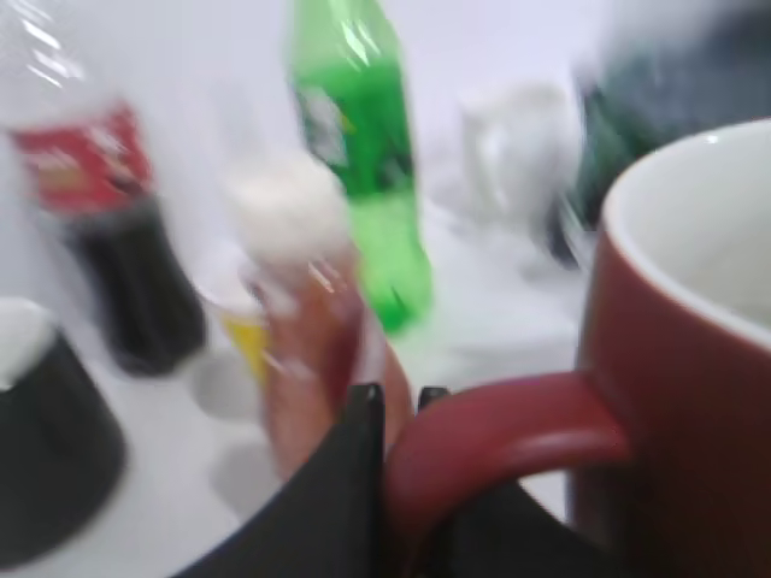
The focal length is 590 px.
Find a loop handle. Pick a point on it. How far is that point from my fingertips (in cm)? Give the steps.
Where the fingertips would meet: at (399, 443), depth: about 12.0 cm
Loop handle: at (506, 422), depth: about 7.3 cm
Forward = object depth - fingertip depth = 7.3 - 12.0 = -4.7 cm
Right of the fingertips: about 1.2 cm
Down from the fingertips: about -1.7 cm
Distance = sqrt(forward^2 + right^2 + down^2) = sqrt((-4.7)^2 + 1.2^2 + (-1.7)^2) = 5.1 cm
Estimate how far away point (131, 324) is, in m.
0.34
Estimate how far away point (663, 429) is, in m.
0.07
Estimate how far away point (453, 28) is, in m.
0.56
